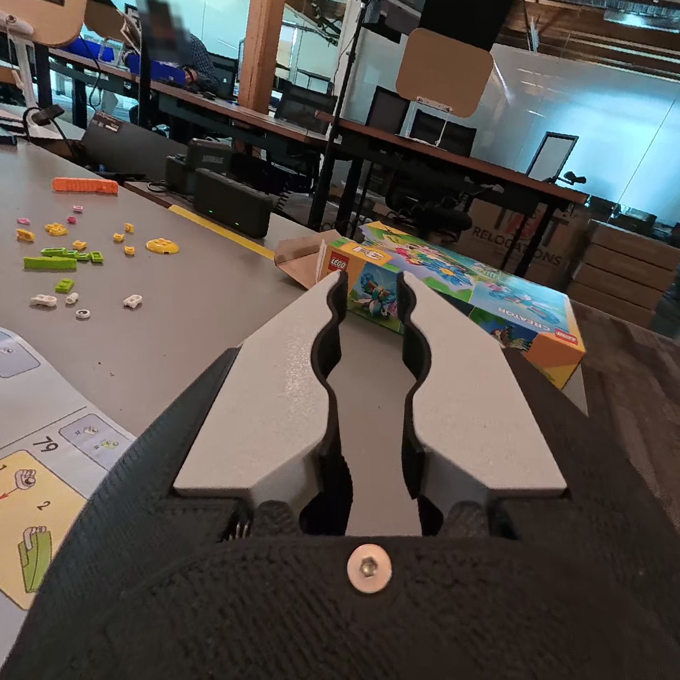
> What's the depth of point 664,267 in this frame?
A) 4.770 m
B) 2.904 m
B) 2.904 m
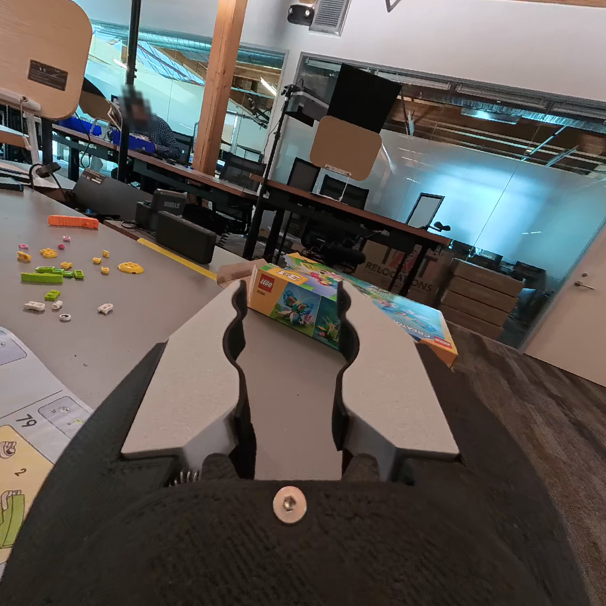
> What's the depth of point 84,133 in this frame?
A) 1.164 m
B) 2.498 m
B) 2.498 m
